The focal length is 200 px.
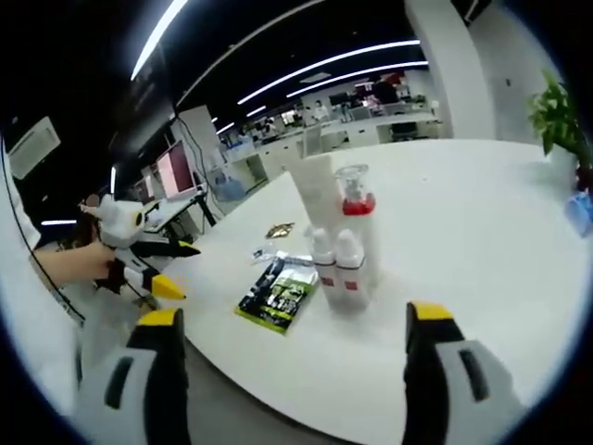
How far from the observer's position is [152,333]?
63 mm

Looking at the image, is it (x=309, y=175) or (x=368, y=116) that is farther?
(x=368, y=116)

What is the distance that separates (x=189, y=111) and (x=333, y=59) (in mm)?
3729

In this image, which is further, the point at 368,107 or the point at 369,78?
the point at 369,78

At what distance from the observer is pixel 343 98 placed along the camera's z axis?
416.4 cm

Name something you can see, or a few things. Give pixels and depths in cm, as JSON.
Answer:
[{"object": "red collar", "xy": [355, 209], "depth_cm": 21.2}, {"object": "tall white tube", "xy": [315, 199], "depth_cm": 24.0}]

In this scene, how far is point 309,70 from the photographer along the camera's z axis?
405.3 centimetres

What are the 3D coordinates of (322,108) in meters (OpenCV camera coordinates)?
(0.771, -3.062, 4.616)

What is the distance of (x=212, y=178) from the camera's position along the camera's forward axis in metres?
3.864

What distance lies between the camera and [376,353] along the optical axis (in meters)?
0.167

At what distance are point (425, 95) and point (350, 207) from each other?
5638 mm

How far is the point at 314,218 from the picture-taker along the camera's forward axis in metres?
0.257

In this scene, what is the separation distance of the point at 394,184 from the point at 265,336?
0.497m

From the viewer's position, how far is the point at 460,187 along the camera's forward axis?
36.3 centimetres

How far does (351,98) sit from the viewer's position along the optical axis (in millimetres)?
4062

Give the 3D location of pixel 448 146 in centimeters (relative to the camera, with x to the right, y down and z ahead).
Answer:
(71.1, -34.4, 63.5)

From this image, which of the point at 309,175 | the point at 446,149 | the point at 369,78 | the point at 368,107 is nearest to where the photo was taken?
the point at 309,175

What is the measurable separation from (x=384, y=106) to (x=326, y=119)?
1.983 m
